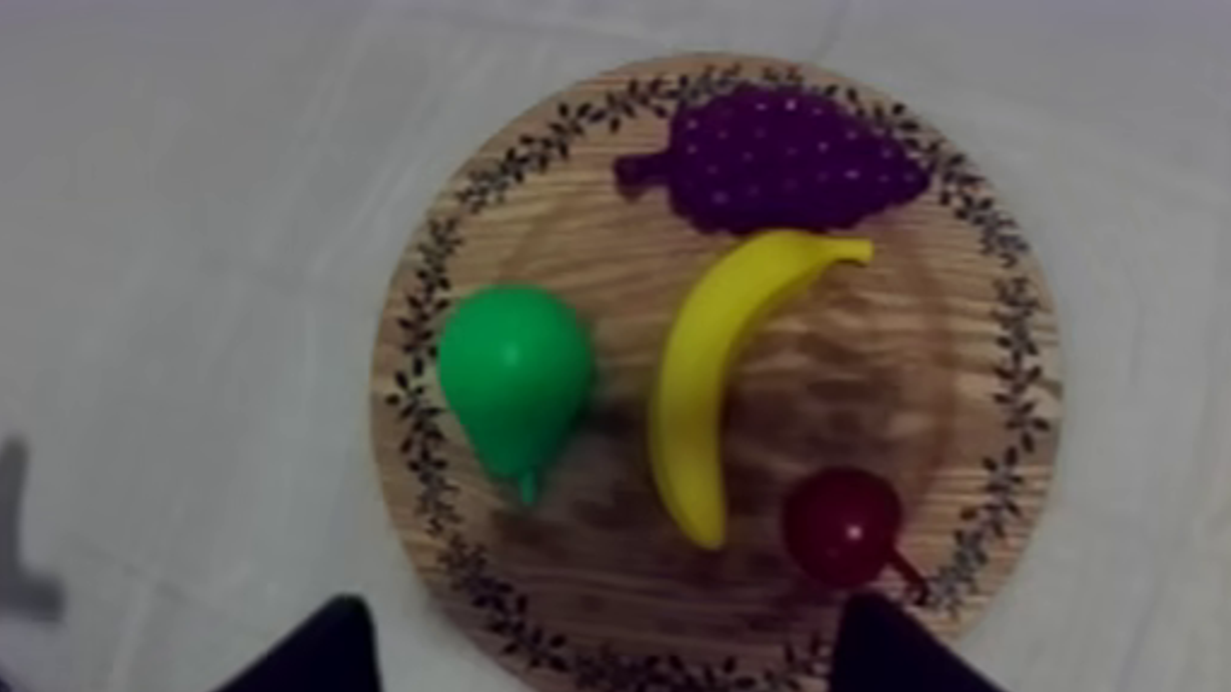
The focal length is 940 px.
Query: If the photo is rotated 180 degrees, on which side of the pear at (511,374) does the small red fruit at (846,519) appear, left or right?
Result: left
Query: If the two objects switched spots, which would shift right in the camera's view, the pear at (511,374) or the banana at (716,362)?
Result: the pear
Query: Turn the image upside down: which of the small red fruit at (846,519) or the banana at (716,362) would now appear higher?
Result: the small red fruit
